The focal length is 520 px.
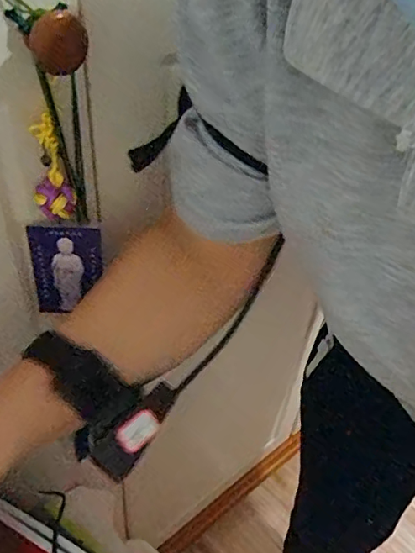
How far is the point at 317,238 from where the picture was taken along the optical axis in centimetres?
27.9

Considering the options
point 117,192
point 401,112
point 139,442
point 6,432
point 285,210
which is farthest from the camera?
point 117,192

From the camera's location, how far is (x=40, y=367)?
331 millimetres

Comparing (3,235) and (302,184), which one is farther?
(3,235)

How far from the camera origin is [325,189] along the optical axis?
25.5 cm

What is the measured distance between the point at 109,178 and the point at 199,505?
82.2cm

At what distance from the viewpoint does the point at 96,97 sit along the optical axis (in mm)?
352

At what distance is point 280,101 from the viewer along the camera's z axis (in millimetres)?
242

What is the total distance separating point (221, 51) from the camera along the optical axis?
0.845 ft

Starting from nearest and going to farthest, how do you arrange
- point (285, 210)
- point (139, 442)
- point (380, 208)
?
point (380, 208) < point (285, 210) < point (139, 442)

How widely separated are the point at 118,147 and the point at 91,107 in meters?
0.040

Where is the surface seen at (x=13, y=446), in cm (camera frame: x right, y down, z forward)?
(-11.9, 10.5, 31.2)

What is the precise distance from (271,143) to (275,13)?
6.0 centimetres

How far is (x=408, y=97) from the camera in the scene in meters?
0.181

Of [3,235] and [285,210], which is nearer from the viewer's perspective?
[285,210]

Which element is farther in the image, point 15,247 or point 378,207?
point 15,247

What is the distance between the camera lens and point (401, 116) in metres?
0.182

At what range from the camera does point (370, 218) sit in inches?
10.04

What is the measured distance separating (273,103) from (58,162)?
15.7cm

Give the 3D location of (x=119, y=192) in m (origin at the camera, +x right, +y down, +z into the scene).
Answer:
(-0.070, -0.067, 0.407)

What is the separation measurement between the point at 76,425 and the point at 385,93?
262 mm

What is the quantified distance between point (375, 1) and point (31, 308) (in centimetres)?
32.3

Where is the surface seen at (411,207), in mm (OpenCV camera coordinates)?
(70, -24, 181)
